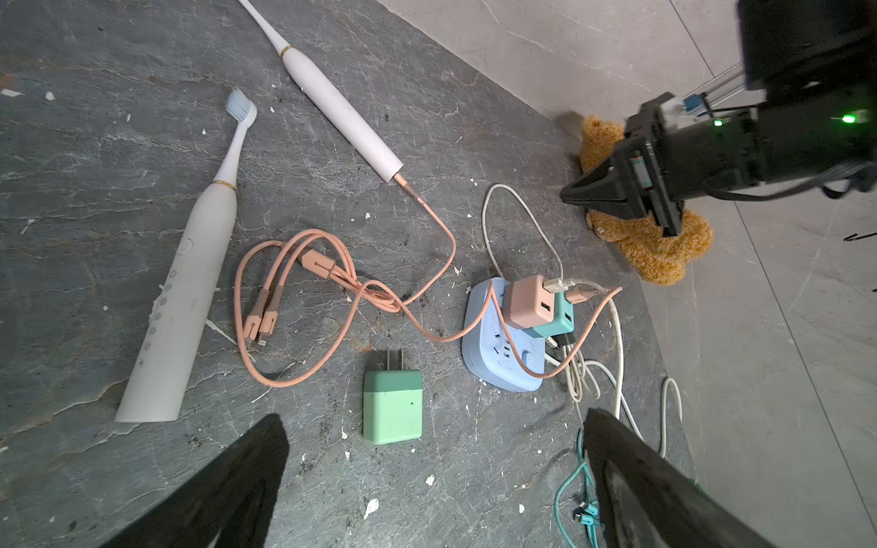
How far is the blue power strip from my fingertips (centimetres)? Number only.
20.1
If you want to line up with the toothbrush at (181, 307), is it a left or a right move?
left
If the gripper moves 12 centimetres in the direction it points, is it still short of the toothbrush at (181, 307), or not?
no
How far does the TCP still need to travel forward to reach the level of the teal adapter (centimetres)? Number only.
17.3
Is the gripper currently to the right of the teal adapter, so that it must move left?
no
